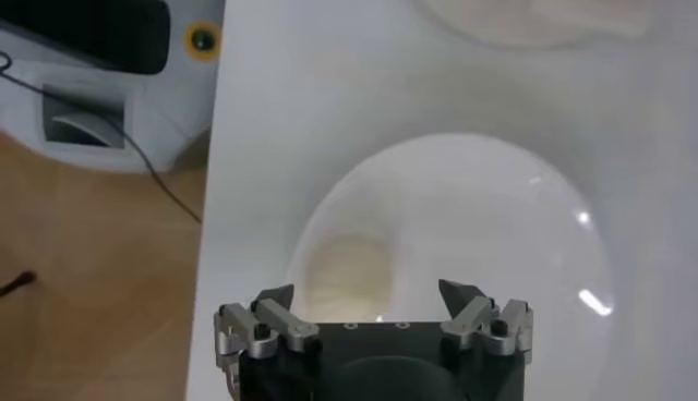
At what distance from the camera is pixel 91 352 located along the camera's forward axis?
103.1cm

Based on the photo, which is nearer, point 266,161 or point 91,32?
point 266,161

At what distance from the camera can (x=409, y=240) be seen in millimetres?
338

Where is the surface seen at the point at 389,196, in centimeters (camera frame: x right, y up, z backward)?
(3.4, 0.9, -32.5)

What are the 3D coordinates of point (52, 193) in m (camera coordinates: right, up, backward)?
(-0.845, 0.039, -1.004)

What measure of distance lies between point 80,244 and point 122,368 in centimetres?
38.2

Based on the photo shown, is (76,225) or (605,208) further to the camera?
(76,225)

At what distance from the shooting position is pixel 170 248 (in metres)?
1.042

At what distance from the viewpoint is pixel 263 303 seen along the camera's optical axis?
0.587 ft

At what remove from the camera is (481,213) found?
34.2 cm

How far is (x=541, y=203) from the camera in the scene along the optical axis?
33.7cm

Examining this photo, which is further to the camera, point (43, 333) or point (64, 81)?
point (43, 333)

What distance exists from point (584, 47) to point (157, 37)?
2.634 feet

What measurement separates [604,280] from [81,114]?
100.6cm

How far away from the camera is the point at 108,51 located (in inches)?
28.58

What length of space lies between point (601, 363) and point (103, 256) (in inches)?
46.26

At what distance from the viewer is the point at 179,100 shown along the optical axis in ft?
2.664
